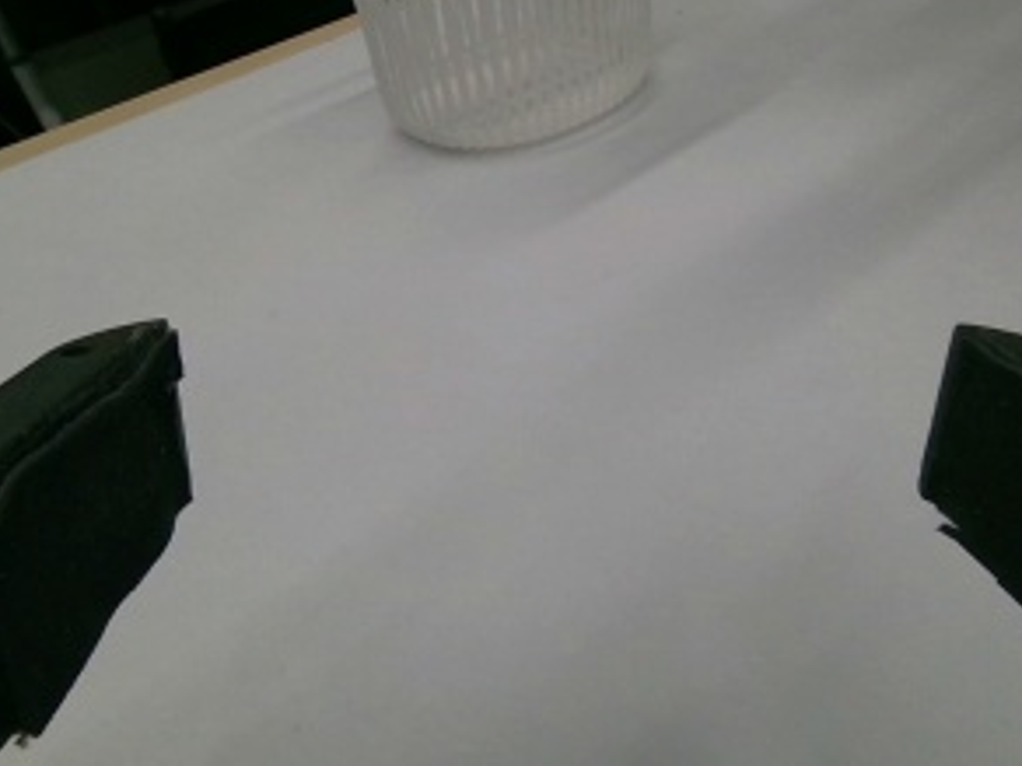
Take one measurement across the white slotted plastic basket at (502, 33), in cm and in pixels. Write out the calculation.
Physical size ~ 12.1 cm
Edges: (365, 38), (649, 38)
Size in pixels = 649 - 365 = 284 px
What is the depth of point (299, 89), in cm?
41.3
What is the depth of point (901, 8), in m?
0.39
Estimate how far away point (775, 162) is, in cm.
28.9
